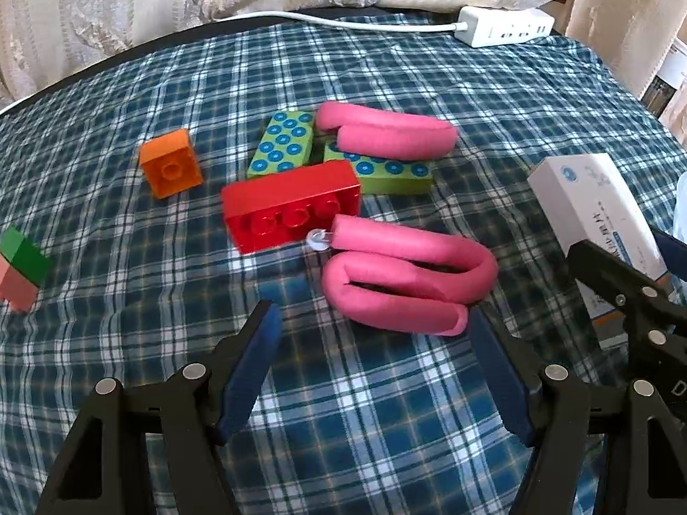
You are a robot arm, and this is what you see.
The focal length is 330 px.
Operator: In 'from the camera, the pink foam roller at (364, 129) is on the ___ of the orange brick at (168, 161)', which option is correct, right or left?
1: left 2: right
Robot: 2
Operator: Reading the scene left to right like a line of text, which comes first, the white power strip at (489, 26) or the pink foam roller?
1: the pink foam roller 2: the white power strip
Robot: 1
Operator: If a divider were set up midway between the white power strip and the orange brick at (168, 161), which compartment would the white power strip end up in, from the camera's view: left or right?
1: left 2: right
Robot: 2
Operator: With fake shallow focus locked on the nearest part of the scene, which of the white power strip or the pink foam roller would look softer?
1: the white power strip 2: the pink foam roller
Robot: 1
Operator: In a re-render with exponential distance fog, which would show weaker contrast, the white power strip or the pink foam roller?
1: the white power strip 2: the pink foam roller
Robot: 1
